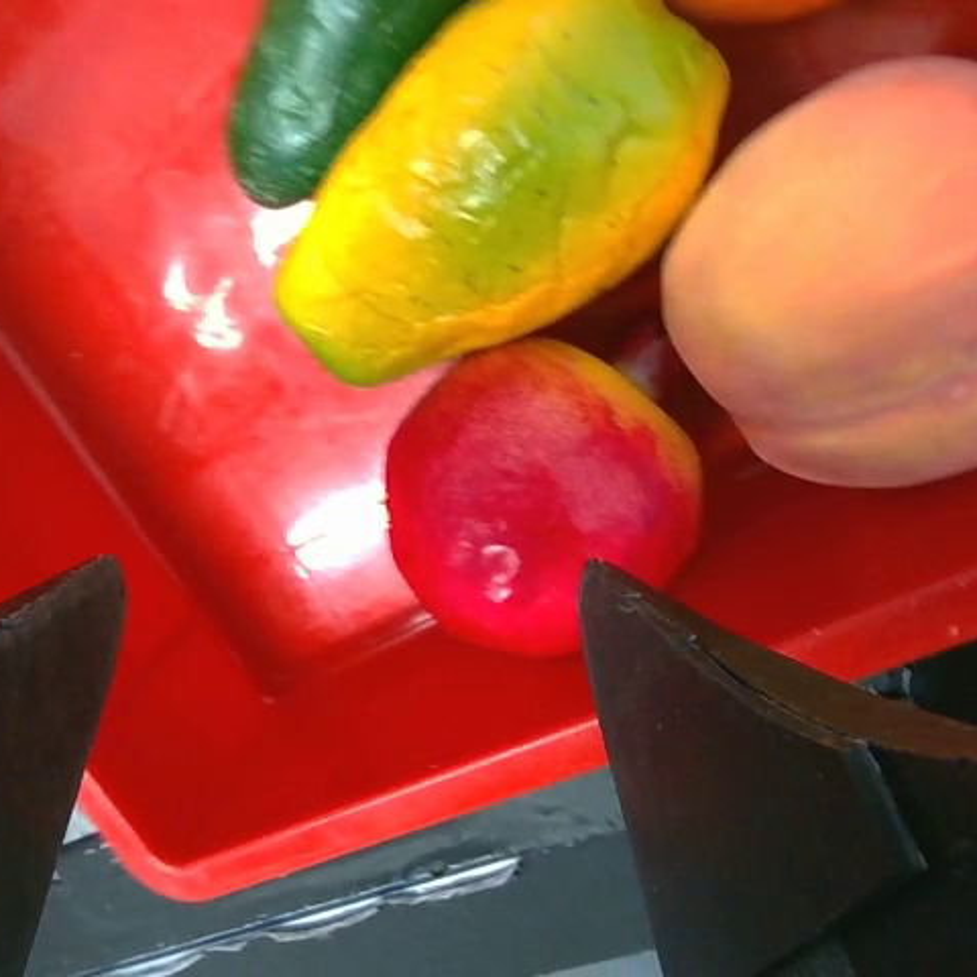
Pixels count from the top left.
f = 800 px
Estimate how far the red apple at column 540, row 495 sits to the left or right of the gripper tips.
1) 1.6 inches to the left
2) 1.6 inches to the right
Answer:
2
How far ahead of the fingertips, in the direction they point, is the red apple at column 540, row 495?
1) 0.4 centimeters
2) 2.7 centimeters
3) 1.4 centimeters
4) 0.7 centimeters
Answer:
2
